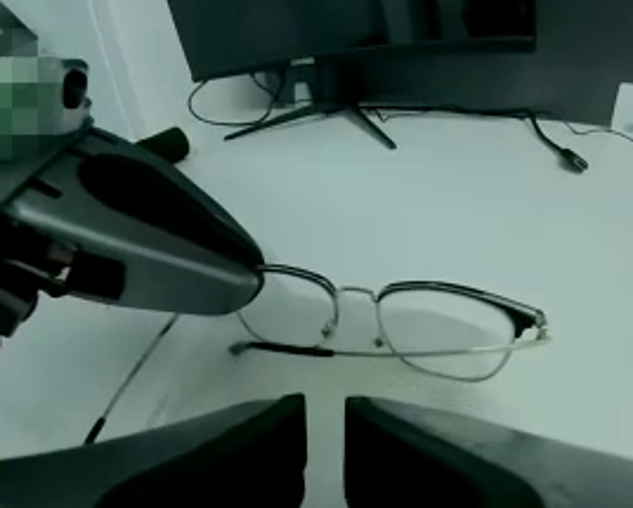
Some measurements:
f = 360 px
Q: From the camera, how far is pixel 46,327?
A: Its depth is about 0.246 m.
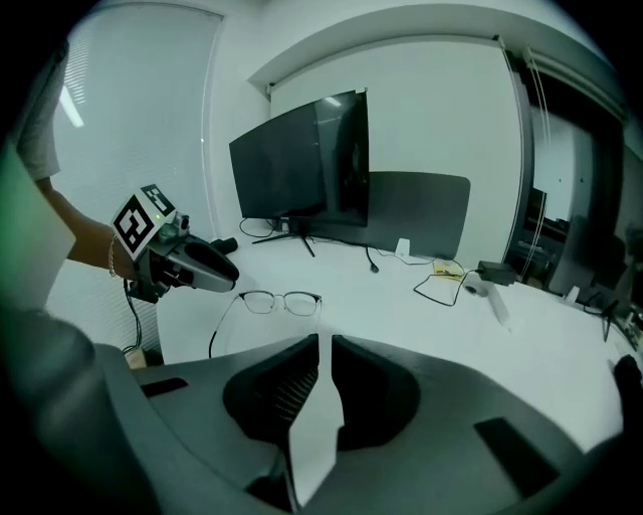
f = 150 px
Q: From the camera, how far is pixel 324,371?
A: Its depth is about 0.170 m.
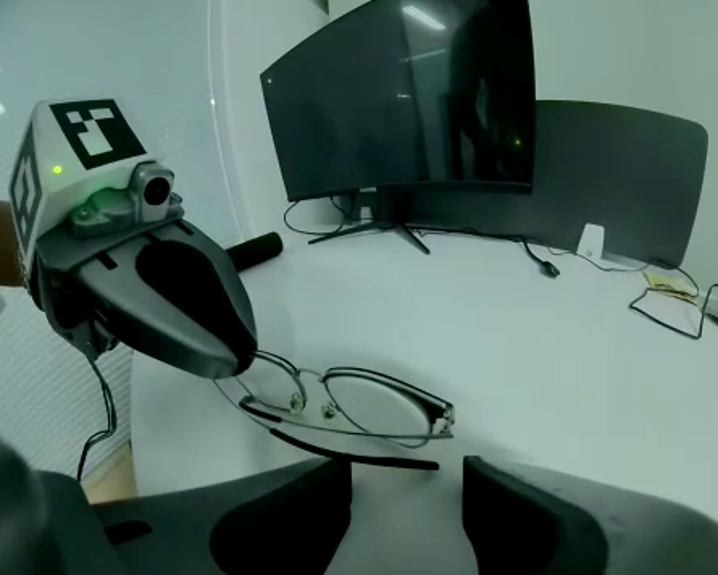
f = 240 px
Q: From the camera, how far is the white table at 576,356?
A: Its depth is about 0.140 m.
